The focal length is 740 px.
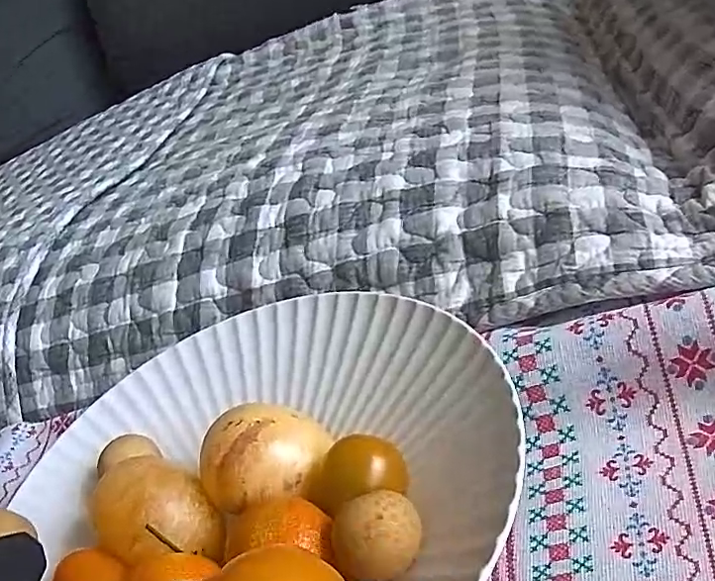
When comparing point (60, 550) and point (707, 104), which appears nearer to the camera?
point (60, 550)

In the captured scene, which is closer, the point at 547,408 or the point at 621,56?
the point at 547,408

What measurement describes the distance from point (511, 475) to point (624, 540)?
0.151 ft

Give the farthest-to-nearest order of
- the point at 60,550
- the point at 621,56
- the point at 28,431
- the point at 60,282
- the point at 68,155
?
the point at 68,155 → the point at 621,56 → the point at 60,282 → the point at 28,431 → the point at 60,550

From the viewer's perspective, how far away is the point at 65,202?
1.705 feet

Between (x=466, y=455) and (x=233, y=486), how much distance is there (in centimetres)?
7.5

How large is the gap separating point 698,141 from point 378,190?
0.512 ft

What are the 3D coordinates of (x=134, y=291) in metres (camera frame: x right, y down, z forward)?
(-0.117, -0.001, 0.377)

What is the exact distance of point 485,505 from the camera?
0.192 meters

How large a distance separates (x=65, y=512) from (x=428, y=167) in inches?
8.73

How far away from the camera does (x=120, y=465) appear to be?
24.6 cm

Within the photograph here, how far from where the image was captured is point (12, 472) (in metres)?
0.349

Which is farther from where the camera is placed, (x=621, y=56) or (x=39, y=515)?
(x=621, y=56)

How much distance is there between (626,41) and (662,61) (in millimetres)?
93

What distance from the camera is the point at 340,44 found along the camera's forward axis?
654 millimetres

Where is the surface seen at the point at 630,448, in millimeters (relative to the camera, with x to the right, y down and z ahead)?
(91, 49, 229)

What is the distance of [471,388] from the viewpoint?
23.5 centimetres

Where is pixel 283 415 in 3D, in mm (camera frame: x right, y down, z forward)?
(-24, 41, 242)

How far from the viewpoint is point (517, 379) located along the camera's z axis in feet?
0.834

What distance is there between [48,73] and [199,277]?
25.86 inches

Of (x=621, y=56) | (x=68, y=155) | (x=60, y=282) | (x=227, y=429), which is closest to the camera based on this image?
(x=227, y=429)

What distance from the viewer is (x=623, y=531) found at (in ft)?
0.671

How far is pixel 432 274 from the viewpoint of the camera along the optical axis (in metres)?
0.301
